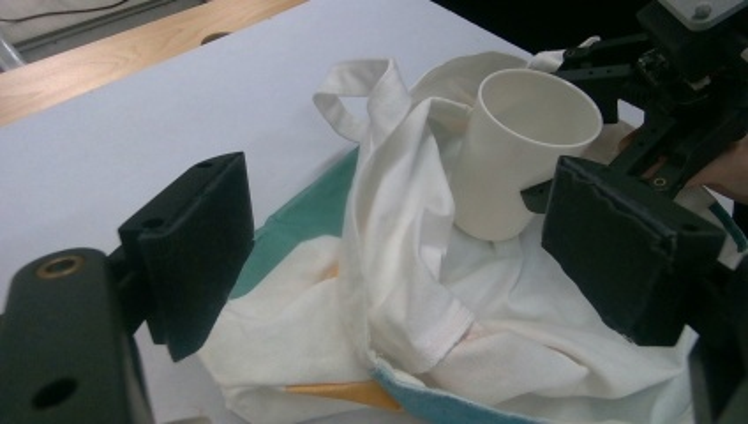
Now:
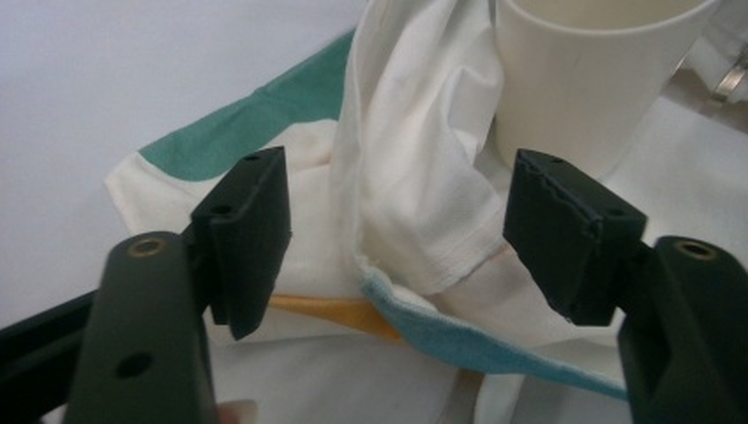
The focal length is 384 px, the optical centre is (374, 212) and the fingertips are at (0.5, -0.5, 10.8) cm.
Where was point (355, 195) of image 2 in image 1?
[363, 308]
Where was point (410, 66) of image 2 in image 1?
[388, 206]
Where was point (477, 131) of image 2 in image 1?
[439, 245]
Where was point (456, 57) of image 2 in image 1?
[419, 192]
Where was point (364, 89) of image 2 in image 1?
[359, 227]
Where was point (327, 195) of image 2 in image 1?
[336, 302]
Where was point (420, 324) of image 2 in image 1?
[414, 396]
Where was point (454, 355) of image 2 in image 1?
[442, 417]
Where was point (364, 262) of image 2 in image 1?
[373, 356]
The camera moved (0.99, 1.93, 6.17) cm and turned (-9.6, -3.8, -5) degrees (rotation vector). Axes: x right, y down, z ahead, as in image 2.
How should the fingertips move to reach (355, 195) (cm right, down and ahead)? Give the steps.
In image 1: (363, 308)
Lens distortion: small
With the camera's turn undone = (363, 308) rotated by (9.6, 3.8, 5) degrees = (383, 242)
Disparity in y = 242 - 195 = 47 px
Pixels from centre = 242 - 212 = 30 px
Depth = (focal length * move down - pixels from centre * move ahead) / disparity = (384 * 1.93 - 30 * 6.17) / 47 = (741.12 - 185.1) / 47 = 556.02 / 47 = 11.8 cm
Right of the camera = (x - centre x) * depth / focal length = (355 - 374) * 11.8 / 384 = -0.6 cm
Down from the camera = (y - centre y) * depth / focal length = (195 - 212) * 11.8 / 384 = -0.5 cm
From the fingertips = (right, down, depth) - fingertips = (-0.6, -0.5, 11.8) - (0.5, -0.5, 10.8) = (-1.1, 0.0, 1.0) cm
Would closing now pinch that exact spot? maybe
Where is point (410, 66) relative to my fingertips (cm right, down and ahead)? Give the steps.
In image 1: (388, 206)
Lens distortion: small
With the camera's turn undone = (388, 206) rotated by (9.6, 3.8, 5) degrees = (417, 143)
Disparity in y = 143 - 66 = 77 px
Pixels from centre = 143 - 212 = -69 px
Depth = (focal length * move down - pixels from centre * move ahead) / disparity = (384 * 1.93 - (-69) * 6.17) / 77 = (741.12 - (-425.73)) / 77 = 1166.85 / 77 = 15.2 cm
Right of the camera = (x - centre x) * depth / focal length = (410 - 374) * 15.2 / 384 = 1.4 cm
Down from the camera = (y - centre y) * depth / focal length = (66 - 212) * 15.2 / 384 = -5.8 cm
From the fingertips = (right, down, depth) - fingertips = (1.4, -5.8, 15.2) - (0.5, -0.5, 10.8) = (0.9, -5.3, 4.4) cm
Would closing now pinch that exact spot? no
